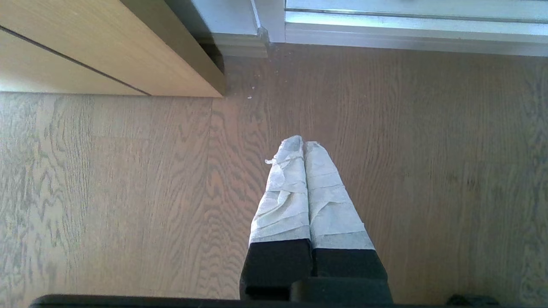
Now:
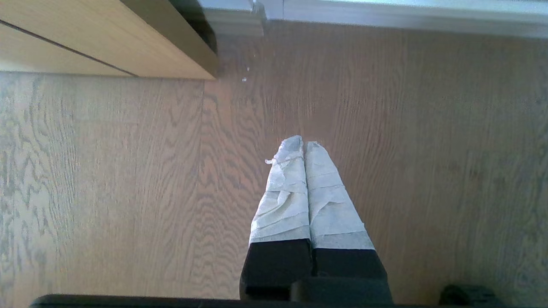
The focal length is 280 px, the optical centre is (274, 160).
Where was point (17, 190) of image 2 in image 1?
[33, 204]
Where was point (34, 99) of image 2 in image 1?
[54, 117]
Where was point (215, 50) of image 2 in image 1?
[222, 71]
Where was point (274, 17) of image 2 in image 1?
[277, 40]
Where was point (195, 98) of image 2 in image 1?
[204, 115]
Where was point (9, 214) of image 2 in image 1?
[24, 226]
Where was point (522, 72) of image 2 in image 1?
[510, 87]
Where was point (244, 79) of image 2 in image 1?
[249, 97]
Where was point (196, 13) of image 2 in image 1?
[206, 37]
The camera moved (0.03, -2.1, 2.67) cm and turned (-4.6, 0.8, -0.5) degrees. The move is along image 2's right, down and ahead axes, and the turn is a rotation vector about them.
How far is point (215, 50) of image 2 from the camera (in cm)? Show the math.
Same point in image 1: (222, 71)
Lens distortion: small
Corrected for the turn = (222, 71) rotated by (4.6, -0.8, 0.5) degrees = (217, 45)
Parallax in y = 45 − 50 = -5 px, too small to triangulate
Depth by eye ≈ 55.1 cm
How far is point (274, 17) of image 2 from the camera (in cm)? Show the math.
Same point in image 1: (277, 40)
Lens distortion: small
Corrected for the turn = (277, 40) rotated by (4.6, -0.8, 0.5) degrees = (274, 12)
Parallax in y = 12 − 17 = -5 px, too small to triangulate
Depth by eye ≈ 53.4 cm
